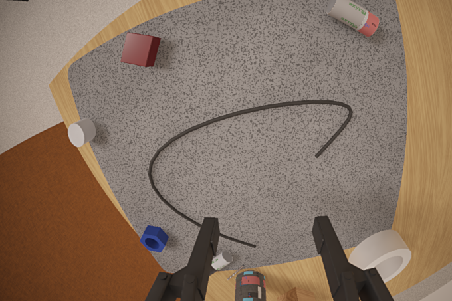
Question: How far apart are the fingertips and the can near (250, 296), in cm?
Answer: About 22.2cm.

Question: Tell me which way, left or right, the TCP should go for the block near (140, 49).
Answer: Left, I think.

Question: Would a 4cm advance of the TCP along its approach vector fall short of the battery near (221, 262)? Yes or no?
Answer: Yes.

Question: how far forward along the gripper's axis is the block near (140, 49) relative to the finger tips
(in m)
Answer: Around 0.093m forward.

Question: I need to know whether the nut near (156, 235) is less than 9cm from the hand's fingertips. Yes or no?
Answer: No.

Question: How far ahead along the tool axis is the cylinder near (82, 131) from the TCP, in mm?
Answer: Looks like 85mm.

